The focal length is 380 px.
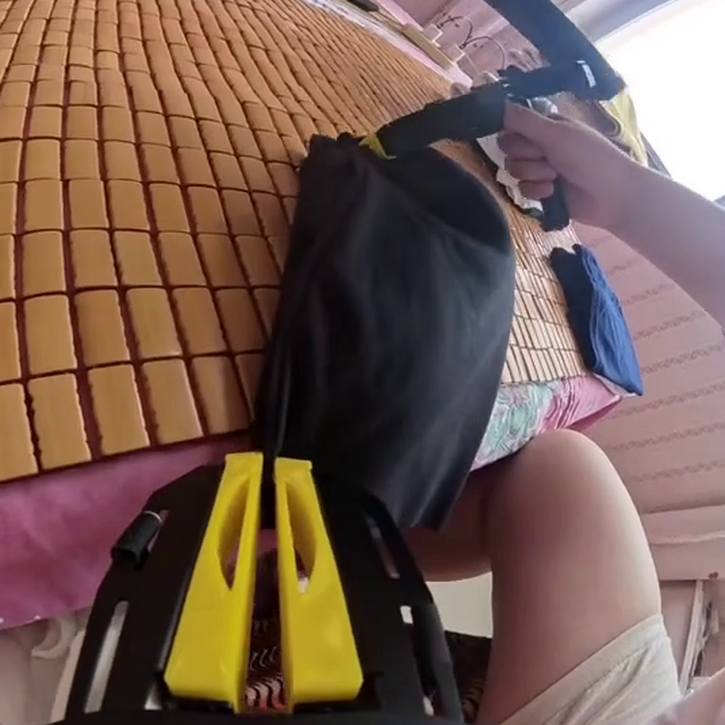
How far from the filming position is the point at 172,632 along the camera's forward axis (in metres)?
0.05

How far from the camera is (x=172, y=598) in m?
0.06

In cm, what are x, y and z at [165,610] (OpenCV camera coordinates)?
(-3.7, 4.7, 5.5)

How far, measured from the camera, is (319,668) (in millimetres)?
52

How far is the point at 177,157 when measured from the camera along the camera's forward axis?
0.623 ft

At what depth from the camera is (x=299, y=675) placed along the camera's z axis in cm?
5.0

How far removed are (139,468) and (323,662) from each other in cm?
10.4

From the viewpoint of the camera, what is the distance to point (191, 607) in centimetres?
5.8

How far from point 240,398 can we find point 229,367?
0.049 feet

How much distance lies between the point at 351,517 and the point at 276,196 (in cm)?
19.9

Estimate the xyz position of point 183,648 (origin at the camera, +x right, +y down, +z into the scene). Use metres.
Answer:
(-0.031, 0.050, 0.049)

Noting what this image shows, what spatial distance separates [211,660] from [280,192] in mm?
240

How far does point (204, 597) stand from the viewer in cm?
6.1

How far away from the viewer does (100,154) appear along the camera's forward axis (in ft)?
0.53

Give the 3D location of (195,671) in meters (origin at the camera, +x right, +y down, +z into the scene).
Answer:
(-0.027, 0.052, 0.046)

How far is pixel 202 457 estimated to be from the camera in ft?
0.45
